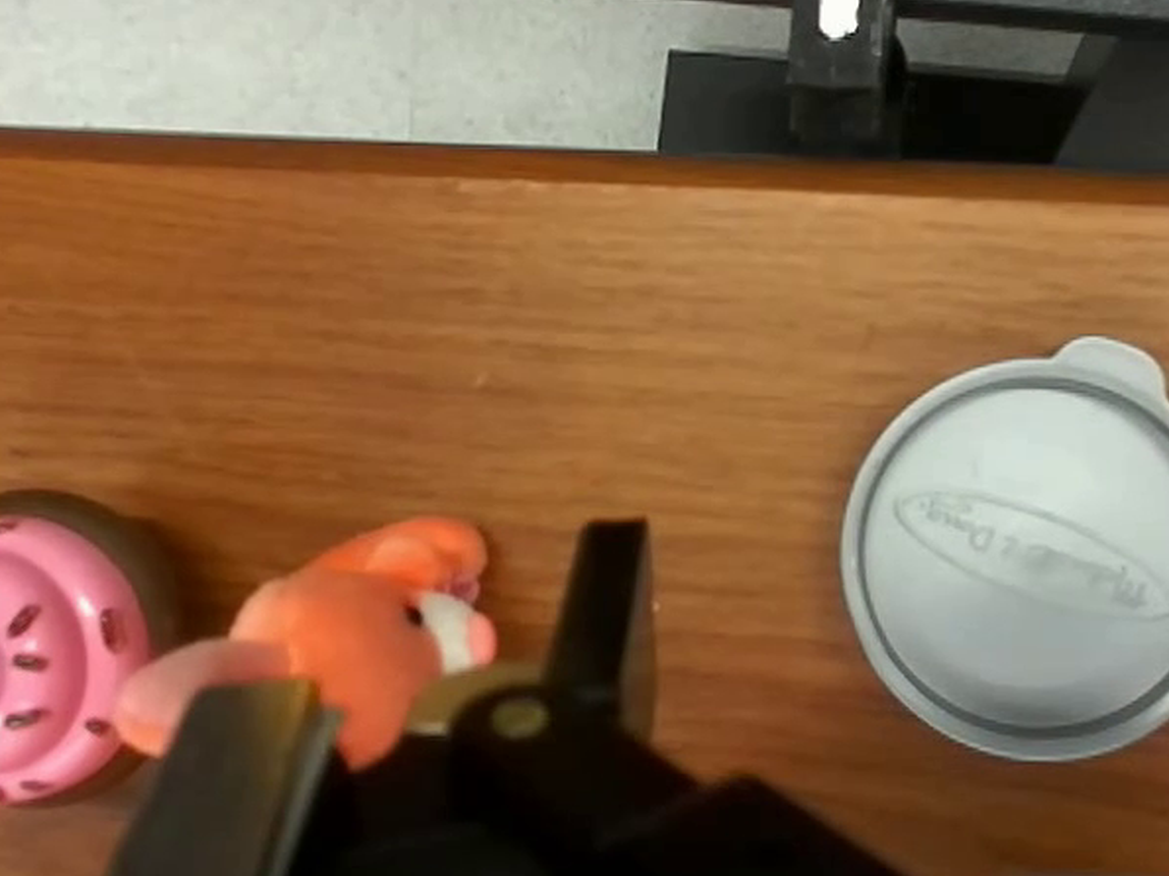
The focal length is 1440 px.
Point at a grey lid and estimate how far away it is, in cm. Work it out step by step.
Location: (1040, 513)
Endpoints: (931, 390), (1154, 725)
Apparent size = √((1154 - 931)² + (725 - 390)²) = 402 px
Actual size ≈ 6.8 cm
Distance = focal length × actual size / apparent size = 1440 × 6.8 / 402 = 24.4 cm
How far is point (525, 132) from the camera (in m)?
1.05
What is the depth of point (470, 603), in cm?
24.3
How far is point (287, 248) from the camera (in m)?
0.27
